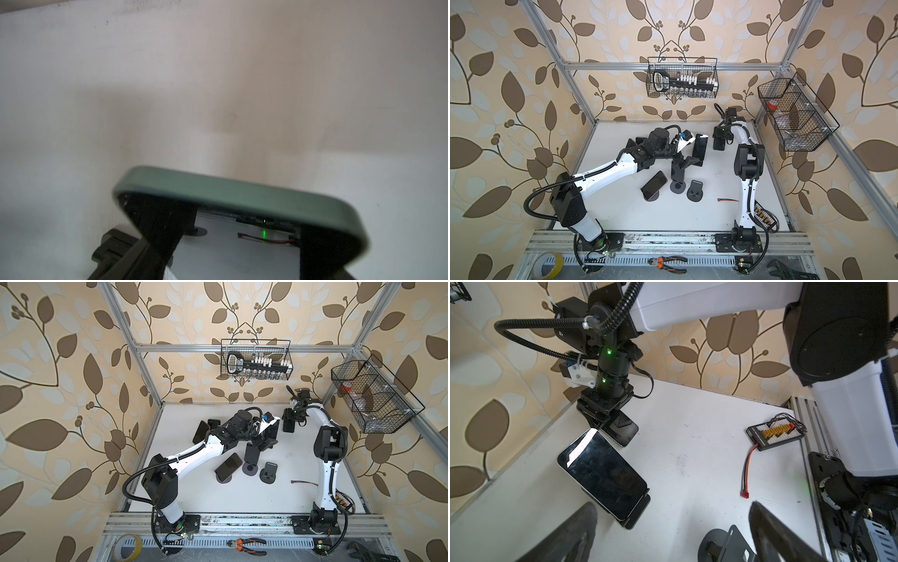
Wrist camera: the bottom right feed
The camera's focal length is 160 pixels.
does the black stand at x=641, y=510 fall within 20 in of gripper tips yes
